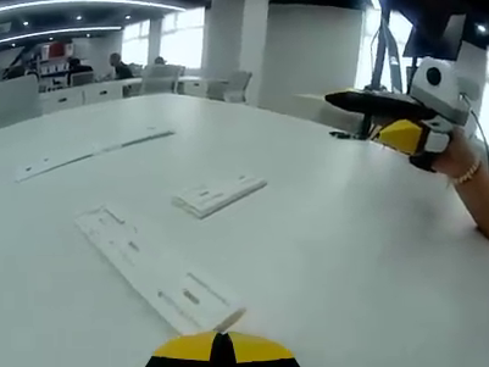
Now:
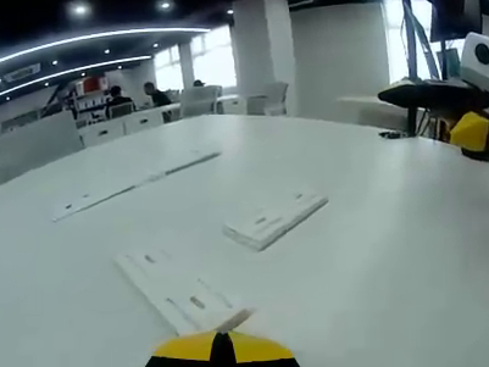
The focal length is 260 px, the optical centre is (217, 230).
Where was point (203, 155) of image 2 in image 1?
[158, 132]
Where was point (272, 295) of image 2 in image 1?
[212, 256]
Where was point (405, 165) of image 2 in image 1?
[350, 164]
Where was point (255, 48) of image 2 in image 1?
[226, 34]
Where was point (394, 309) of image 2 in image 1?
[318, 277]
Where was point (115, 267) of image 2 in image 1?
[74, 225]
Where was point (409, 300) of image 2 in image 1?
[332, 272]
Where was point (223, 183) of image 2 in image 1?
[176, 159]
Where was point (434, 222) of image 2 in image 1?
[367, 215]
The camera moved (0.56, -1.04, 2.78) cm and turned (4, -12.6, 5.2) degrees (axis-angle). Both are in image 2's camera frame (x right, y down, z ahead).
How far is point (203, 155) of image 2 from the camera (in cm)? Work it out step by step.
Match in image 1: (158, 132)
Lens distortion: too large to triangulate
Estimated depth ~ 48.6 cm
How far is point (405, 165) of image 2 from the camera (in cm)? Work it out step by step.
Match in image 1: (350, 164)
Lens distortion: too large to triangulate
Estimated depth ~ 33.7 cm
